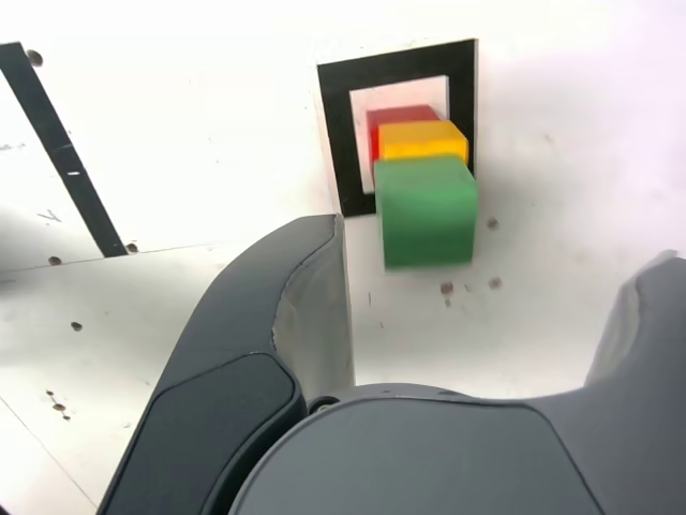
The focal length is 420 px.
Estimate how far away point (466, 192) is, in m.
0.18
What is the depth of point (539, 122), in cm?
27.5
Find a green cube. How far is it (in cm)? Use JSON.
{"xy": [427, 195], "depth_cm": 18.1}
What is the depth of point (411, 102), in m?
0.27
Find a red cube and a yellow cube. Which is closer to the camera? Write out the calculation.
Red cube: pixel (411, 113), depth ≈ 25.9 cm
Yellow cube: pixel (432, 138), depth ≈ 20.7 cm
Compare the depths: 20.7 < 25.9
Closer to the camera: yellow cube
